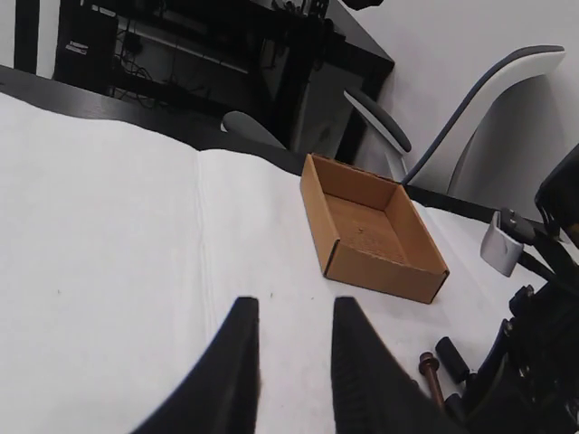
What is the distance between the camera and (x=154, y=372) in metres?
0.265

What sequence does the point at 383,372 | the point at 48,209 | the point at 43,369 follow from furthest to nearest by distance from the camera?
the point at 48,209
the point at 43,369
the point at 383,372

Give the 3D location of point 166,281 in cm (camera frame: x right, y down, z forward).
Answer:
(-9.0, 6.1, 32.7)

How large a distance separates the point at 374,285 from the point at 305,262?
6.9 cm

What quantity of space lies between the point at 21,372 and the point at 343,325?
217mm

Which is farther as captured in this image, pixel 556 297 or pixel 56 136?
pixel 56 136

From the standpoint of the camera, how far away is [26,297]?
0.276 m

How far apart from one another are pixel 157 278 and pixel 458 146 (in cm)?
47.8

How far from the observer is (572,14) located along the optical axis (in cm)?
58.6

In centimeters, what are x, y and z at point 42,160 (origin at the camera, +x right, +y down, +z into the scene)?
(-21.1, -3.2, 38.5)

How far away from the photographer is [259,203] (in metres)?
0.451

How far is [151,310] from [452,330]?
0.281 metres

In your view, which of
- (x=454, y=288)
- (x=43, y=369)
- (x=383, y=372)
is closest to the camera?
(x=383, y=372)

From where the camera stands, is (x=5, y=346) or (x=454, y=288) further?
(x=454, y=288)

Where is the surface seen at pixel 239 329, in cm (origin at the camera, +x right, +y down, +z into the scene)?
(-1.1, 2.9, 9.7)

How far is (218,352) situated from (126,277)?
0.818ft

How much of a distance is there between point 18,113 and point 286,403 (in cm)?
35.7

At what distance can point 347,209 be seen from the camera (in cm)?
52.1

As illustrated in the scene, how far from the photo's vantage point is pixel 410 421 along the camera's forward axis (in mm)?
74

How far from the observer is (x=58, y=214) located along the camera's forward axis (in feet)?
1.117

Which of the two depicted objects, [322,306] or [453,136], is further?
[453,136]

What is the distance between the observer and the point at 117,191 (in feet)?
1.271

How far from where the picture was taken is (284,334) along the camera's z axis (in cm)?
32.7
